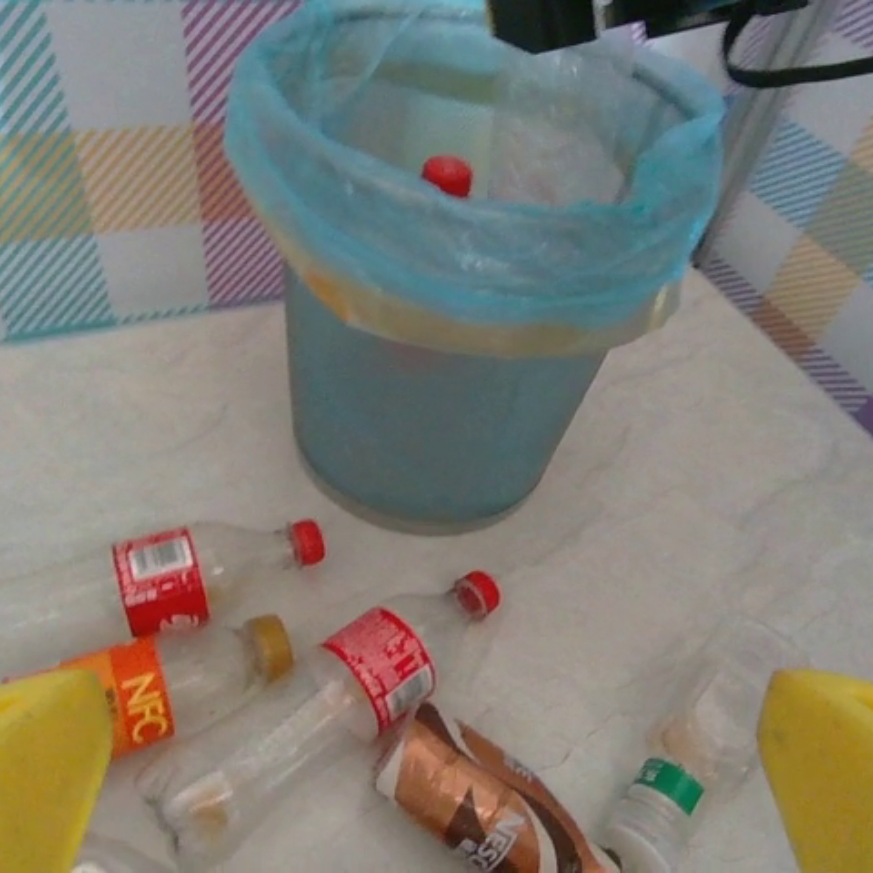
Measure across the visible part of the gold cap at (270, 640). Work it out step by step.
True size ≈ 3.6 cm
Edge pixels: (262, 616), (282, 675)
Size in pixels = √((282 - 262)² + (675 - 616)²) = 62 px
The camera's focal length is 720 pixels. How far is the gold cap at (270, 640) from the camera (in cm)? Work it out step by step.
Depth = focal length · true size / size in pixels = 720 · 3.6 / 62 = 41.8 cm
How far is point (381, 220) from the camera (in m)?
0.319
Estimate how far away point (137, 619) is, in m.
0.411
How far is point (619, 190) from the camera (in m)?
0.482
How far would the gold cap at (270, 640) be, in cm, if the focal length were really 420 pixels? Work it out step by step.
Depth = focal length · true size / size in pixels = 420 · 3.6 / 62 = 24.4 cm
